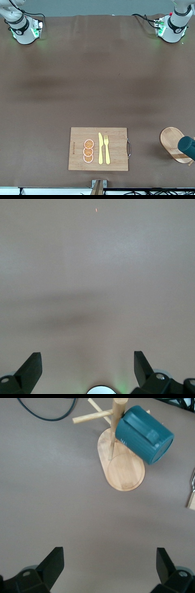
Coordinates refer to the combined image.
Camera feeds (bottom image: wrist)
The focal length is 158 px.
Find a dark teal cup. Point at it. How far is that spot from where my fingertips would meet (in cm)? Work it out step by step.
Where the fingertips would meet: pixel (109, 556), depth ≈ 16.4 cm
Dark teal cup: pixel (145, 434), depth ≈ 27.2 cm
Ahead = object depth - fingertip depth = 27.2 - 16.4 = 10.8 cm
Right of the fingertips ≈ 5.4 cm
Down from the fingertips ≈ -17.1 cm
Total distance = sqrt(ahead^2 + right^2 + down^2) = sqrt(10.8^2 + 5.4^2 + (-17.1)^2) = 20.9 cm
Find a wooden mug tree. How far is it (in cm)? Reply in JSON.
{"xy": [122, 468], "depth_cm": 53.9}
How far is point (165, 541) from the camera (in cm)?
59.7
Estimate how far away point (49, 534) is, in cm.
55.3
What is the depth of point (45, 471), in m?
0.53
